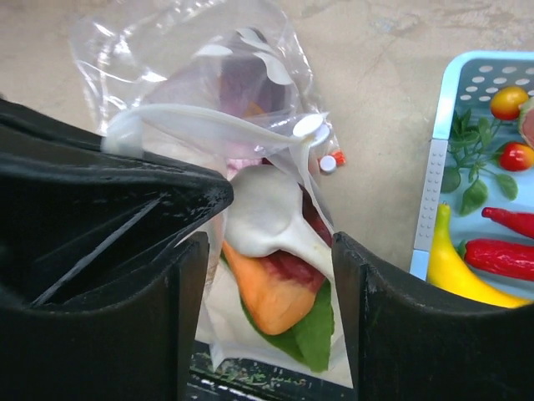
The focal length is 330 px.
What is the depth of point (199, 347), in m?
0.352
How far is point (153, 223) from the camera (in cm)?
11.8
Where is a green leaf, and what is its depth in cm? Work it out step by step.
Pixel: (476, 195)
Opposite edges: (460, 211), (486, 185)
Span in pixels = √((486 − 460)² + (211 − 185)²) = 37 px
Physical span ≈ 3.0 cm
Distance from the camera = focal length × physical span ÷ span in pixels = 330 × 3.0 ÷ 37 = 26.8 cm
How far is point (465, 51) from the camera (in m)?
0.306
